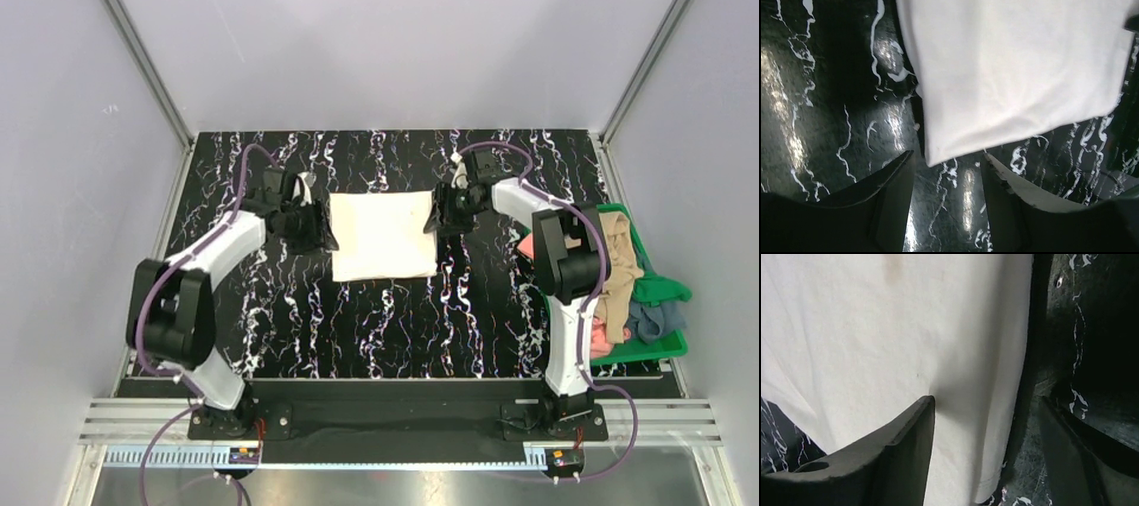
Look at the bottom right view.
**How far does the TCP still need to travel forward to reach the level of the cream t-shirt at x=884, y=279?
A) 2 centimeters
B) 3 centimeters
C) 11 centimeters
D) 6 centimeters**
B

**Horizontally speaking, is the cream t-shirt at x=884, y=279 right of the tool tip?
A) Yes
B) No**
B

